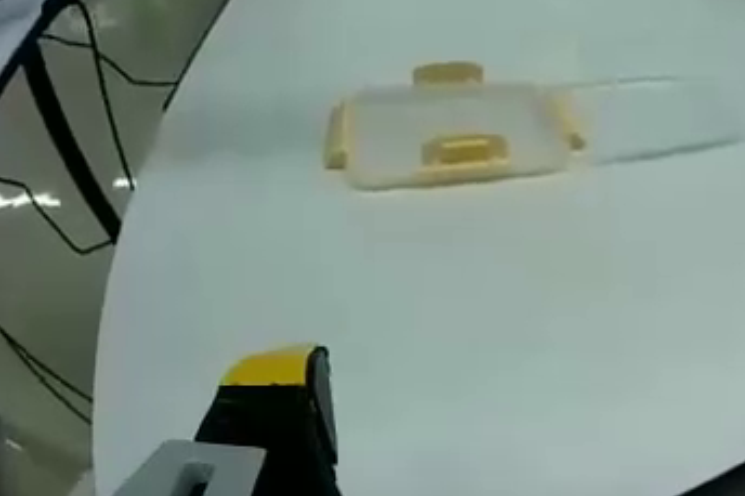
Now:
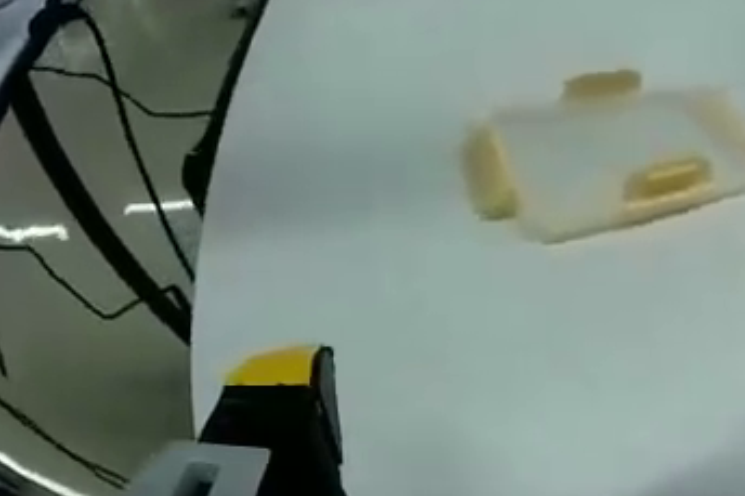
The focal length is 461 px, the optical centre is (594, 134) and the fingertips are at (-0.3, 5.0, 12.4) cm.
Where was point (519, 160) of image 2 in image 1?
[358, 127]
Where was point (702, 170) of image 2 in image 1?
[496, 146]
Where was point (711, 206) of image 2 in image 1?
[516, 180]
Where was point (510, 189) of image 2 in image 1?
[342, 148]
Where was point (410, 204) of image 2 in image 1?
[278, 153]
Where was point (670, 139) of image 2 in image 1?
[487, 121]
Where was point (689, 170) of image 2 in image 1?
[478, 144]
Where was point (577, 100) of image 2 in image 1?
[425, 85]
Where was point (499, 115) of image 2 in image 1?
[363, 93]
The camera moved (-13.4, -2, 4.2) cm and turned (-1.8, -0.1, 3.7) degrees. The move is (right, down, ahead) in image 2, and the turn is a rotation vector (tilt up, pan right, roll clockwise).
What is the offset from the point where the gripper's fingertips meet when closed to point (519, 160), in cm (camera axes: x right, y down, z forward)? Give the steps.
Same point in image 1: (358, 127)
Lens distortion: too large to triangulate
Estimated depth ≈ 29.0 cm
Right of the camera = (x - centre x) * depth / focal length = (519 - 594) * 29.0 / 461 = -4.7 cm
Down from the camera = (y - centre y) * depth / focal length = (160 - 134) * 29.0 / 461 = 1.6 cm
Offset = (right, down, depth) - fingertips = (-4.7, 1.6, 29.0) - (-0.3, 5.0, 12.4) = (-4.4, -3.4, 16.6) cm
Is that point where the fingertips would close? no
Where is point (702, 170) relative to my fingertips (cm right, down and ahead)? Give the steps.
Same point in image 1: (496, 146)
Lens distortion: small
With the camera's turn undone = (496, 146) rotated by (1.8, 0.1, -3.7) degrees = (497, 138)
Disparity in x = 497 - 702 = -205 px
Pixels from centre = 497 - 594 = -97 px
Depth = (focal length * move right - pixels from centre * move ahead) / disparity = (461 * (-13.4) - (-97) * 4.2) / (-205) = (-6177.4 - (-407.4)) / (-205) = -5770 / (-205) = 28.1 cm
Right of the camera ≈ 6.8 cm
Down from the camera ≈ 2.2 cm
Offset = (right, down, depth) - fingertips = (6.8, 2.2, 28.1) - (-0.3, 5.0, 12.4) = (7.1, -2.8, 15.7) cm
Is that point where the fingertips would close? no
